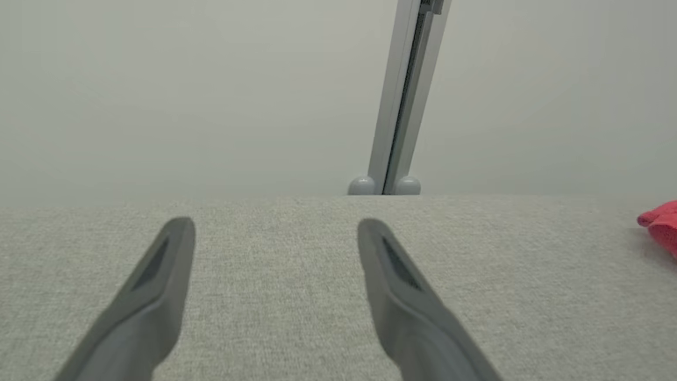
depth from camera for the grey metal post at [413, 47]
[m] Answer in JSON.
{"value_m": 0.60}

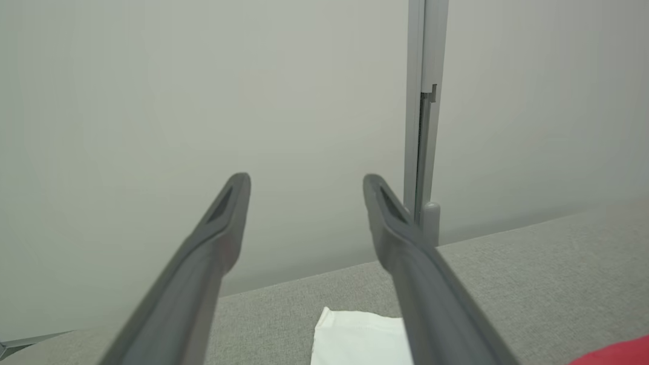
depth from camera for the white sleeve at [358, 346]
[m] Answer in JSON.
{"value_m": 0.28}

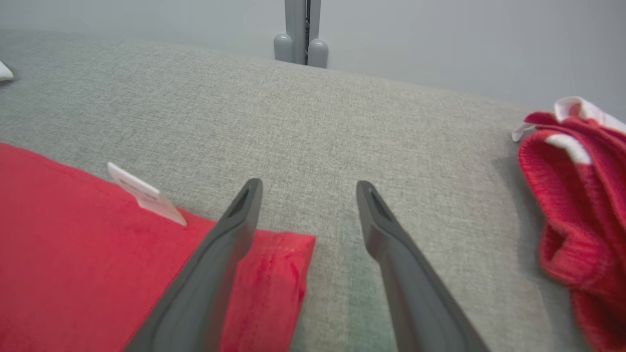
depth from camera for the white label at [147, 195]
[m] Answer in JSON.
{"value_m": 0.09}

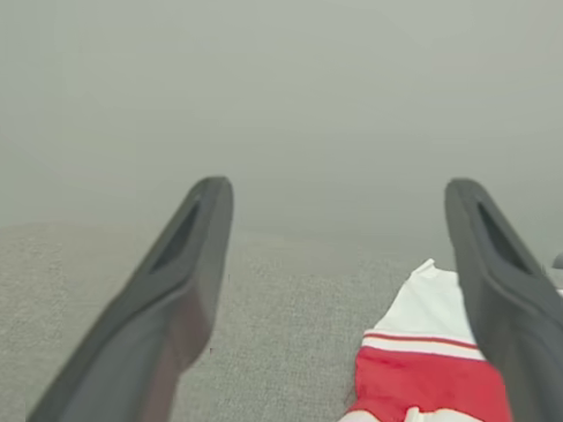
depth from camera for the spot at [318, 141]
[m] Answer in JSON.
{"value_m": 0.76}

